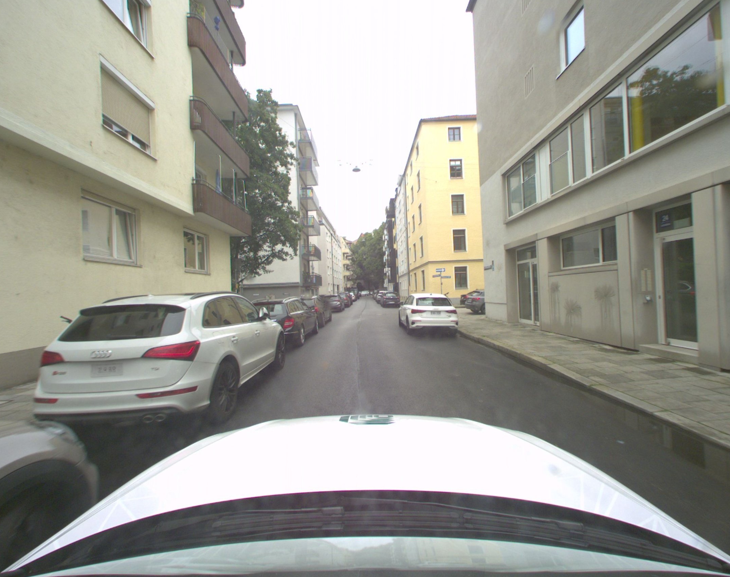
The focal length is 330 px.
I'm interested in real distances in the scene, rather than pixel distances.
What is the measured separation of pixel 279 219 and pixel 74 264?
11.9 metres

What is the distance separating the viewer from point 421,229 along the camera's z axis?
32.4 meters

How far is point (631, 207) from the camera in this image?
22.3 ft

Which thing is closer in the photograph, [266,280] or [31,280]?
[31,280]

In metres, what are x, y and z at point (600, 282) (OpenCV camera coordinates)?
(5.49, -0.15, 7.73)

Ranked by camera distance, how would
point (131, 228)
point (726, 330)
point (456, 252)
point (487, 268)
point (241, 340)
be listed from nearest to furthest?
point (241, 340)
point (726, 330)
point (131, 228)
point (487, 268)
point (456, 252)

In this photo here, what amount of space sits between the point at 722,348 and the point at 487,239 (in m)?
10.5

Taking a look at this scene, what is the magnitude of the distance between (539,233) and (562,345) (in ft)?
13.0

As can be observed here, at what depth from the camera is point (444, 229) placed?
2960 cm

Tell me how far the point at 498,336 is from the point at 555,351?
8.76 ft

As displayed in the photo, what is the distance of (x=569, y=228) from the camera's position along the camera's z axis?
29.2ft

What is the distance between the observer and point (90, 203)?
747cm

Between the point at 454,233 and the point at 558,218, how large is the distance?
23537 mm

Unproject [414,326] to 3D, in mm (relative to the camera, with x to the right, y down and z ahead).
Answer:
(1674, 1276, 11168)

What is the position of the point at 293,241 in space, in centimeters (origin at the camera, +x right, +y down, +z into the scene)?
(-392, -251, 1808)

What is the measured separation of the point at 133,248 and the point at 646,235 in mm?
12145

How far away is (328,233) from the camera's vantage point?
186 feet

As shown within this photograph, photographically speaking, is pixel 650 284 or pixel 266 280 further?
pixel 266 280

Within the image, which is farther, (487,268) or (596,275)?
(487,268)

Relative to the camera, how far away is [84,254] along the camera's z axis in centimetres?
715

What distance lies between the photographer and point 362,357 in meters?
7.50

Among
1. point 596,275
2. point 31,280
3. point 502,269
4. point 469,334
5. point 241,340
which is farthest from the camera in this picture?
point 502,269

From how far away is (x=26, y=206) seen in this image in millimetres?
5867
